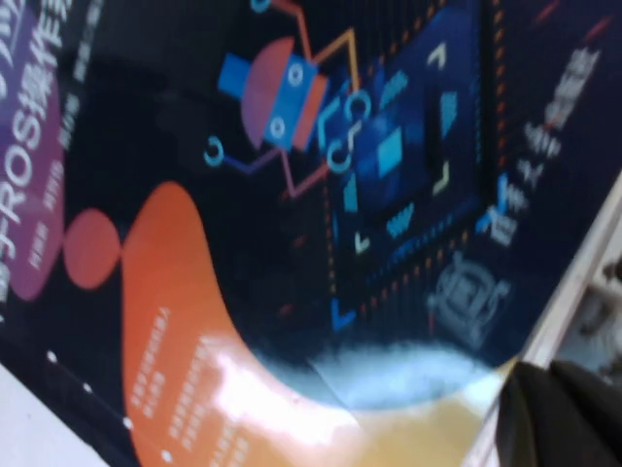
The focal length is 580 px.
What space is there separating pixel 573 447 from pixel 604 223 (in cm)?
7.1

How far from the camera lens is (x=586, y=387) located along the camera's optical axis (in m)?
0.101

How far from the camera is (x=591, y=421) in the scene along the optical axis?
0.091 metres

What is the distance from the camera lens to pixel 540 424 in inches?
3.55

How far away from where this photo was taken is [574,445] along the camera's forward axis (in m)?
0.083

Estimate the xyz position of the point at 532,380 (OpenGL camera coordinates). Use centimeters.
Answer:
(4.0, -2.5, -10.4)

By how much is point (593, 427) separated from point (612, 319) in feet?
0.184

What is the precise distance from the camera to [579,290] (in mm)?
140

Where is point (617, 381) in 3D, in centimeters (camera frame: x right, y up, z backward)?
(7.3, -3.3, -13.7)

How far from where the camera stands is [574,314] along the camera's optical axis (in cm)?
14.0

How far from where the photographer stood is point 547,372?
4.25 inches

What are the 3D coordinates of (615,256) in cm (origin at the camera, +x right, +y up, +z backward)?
(7.2, -0.4, -13.6)

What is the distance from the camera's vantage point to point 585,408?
9.4 cm

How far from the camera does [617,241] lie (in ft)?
0.445
